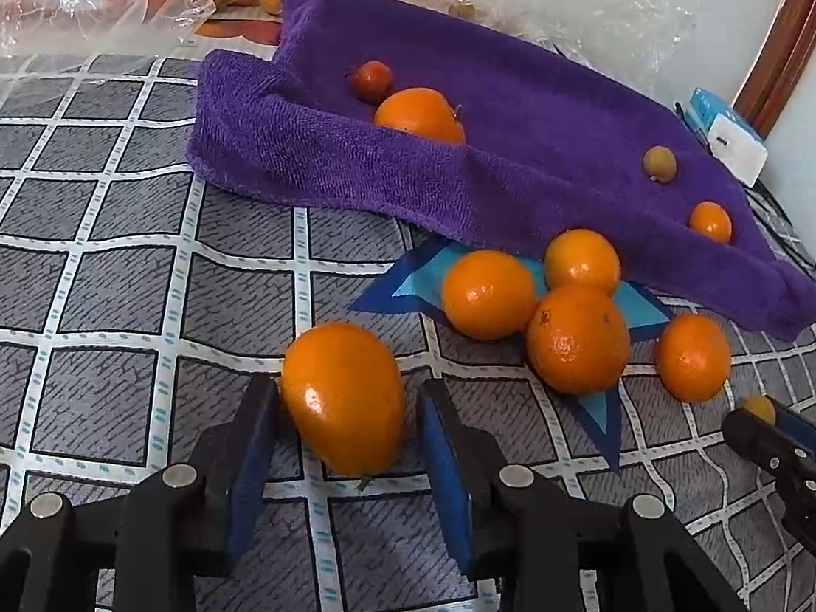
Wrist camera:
Would a student be correct in claiming the camera is closer to the blue star than to the orange located at (344,396)?
no
Would the blue star need a longer hook than the orange located at (344,396) to pull it in to the camera?
yes
